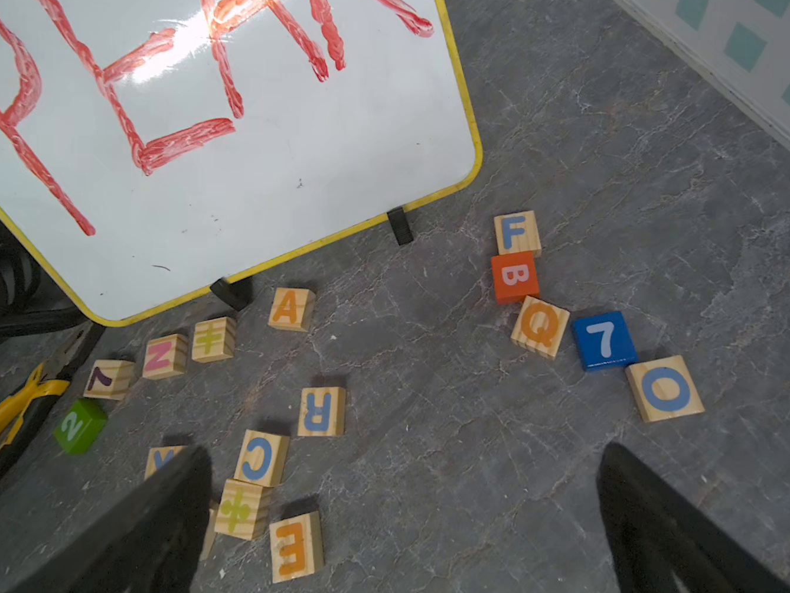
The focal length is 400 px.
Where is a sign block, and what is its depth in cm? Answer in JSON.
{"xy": [294, 536], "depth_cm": 25.4}
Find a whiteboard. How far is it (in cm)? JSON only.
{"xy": [168, 162], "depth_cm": 29.5}
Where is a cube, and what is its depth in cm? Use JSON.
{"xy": [85, 418], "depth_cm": 33.0}
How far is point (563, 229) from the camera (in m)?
0.300
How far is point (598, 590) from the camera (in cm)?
21.6
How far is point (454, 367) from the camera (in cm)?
28.2
